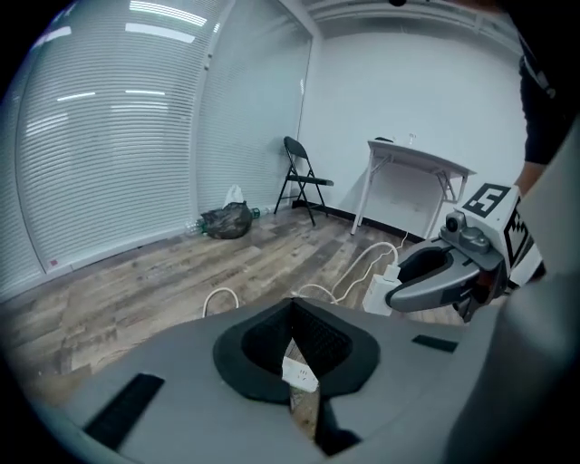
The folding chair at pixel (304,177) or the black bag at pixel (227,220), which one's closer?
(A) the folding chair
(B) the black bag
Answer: B
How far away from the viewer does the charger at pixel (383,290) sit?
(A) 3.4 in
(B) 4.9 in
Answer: B
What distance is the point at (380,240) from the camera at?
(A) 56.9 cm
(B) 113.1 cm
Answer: B
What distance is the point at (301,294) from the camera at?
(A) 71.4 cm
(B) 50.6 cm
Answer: B
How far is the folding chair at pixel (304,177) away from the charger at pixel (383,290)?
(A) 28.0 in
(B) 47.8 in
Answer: B
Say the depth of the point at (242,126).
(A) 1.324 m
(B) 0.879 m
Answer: B
